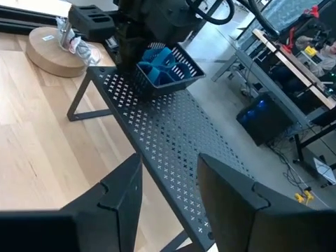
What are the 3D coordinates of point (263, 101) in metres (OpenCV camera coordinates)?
(1.243, -0.326, 3.059)

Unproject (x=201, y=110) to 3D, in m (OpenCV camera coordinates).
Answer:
(0.069, -0.033, 0.487)

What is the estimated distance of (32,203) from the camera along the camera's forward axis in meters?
0.32

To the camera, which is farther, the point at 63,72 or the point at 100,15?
the point at 63,72

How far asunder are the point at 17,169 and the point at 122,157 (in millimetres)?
191

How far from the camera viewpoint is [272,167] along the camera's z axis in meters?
2.98

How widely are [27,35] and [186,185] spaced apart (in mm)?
504

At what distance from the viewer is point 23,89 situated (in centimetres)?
42.3

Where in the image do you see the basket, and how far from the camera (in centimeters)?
(167,66), 46.6 centimeters

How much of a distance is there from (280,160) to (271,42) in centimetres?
162.6

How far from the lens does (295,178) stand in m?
3.18

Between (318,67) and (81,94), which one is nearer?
(81,94)

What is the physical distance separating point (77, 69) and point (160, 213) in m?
0.36

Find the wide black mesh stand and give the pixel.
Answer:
[166,146]

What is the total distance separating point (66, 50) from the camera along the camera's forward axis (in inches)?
20.09

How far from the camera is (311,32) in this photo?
10.040 ft

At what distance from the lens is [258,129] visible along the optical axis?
10.341 ft

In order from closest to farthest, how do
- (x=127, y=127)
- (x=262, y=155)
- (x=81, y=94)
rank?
(x=127, y=127) < (x=81, y=94) < (x=262, y=155)

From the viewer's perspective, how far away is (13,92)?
0.41 meters
